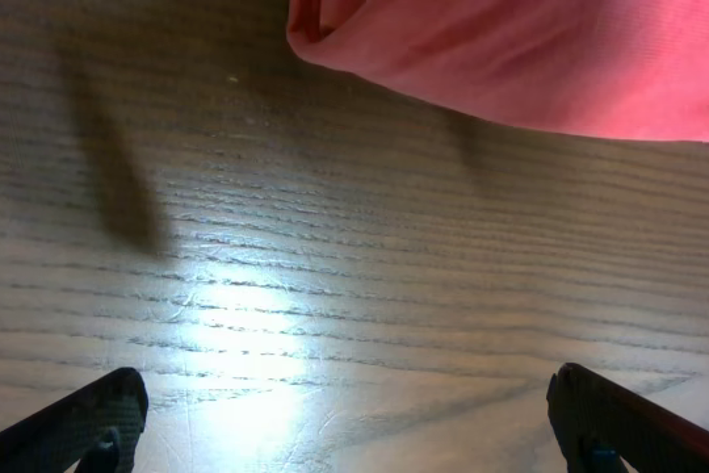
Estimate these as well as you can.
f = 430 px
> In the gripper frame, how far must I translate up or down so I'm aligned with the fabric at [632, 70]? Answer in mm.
up 62 millimeters
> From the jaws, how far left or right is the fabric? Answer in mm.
right 81 millimeters
